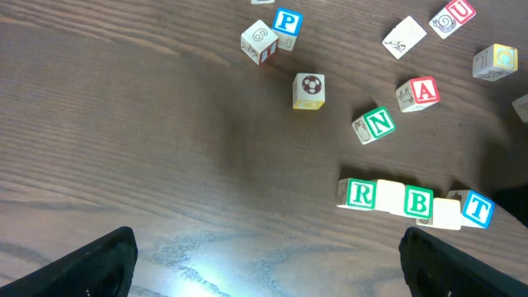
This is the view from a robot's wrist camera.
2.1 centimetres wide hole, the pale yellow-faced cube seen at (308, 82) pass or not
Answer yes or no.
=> no
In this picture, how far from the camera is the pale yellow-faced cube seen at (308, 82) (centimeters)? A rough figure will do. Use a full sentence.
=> The distance from the camera to the pale yellow-faced cube seen at (308, 82) comes out to 28 centimetres.
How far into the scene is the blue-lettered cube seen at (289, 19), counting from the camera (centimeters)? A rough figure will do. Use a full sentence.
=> The blue-lettered cube seen at (289, 19) sits 30 centimetres from the camera.
